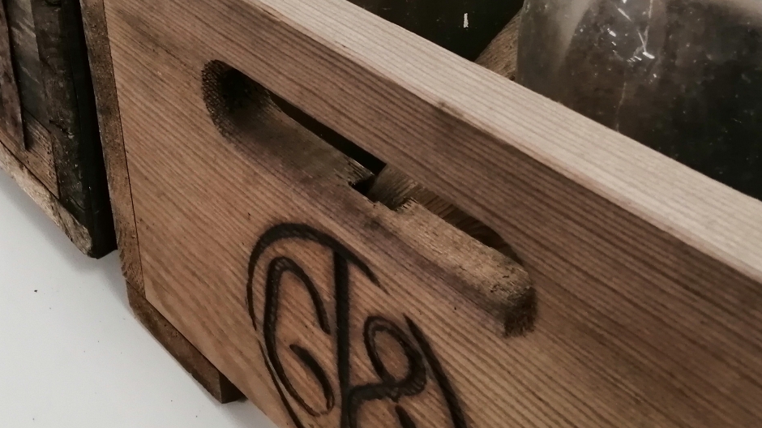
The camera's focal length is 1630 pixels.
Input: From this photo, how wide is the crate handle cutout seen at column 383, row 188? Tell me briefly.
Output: Close to 3 centimeters.
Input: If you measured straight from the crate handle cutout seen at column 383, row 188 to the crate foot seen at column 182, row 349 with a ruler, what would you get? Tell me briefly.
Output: Roughly 16 centimeters.
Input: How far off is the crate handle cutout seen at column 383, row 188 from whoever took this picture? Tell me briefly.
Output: 55 centimeters, roughly.
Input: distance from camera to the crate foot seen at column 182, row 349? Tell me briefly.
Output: That's 67 centimeters.
